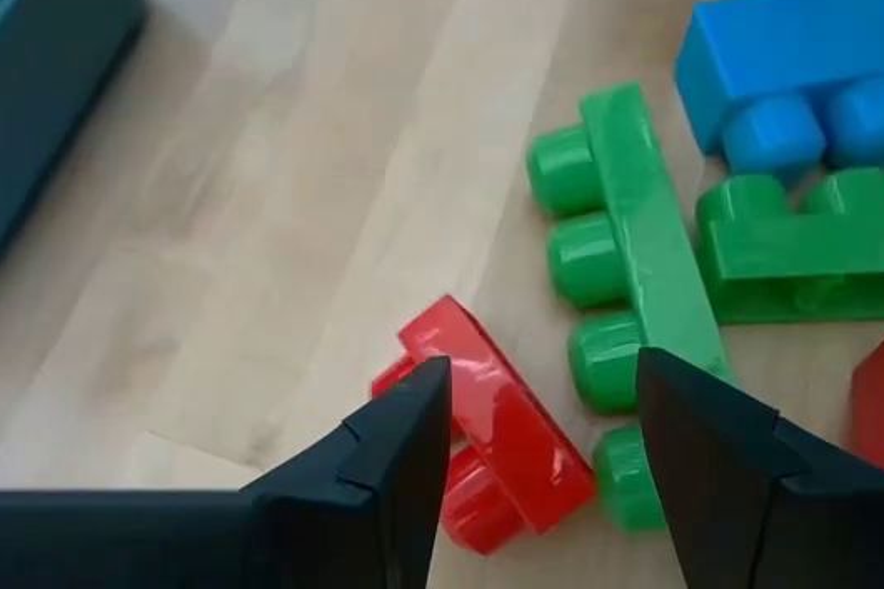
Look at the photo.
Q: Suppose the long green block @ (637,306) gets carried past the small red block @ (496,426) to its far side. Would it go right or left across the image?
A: left
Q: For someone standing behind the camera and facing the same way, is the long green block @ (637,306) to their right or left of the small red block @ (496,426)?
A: right
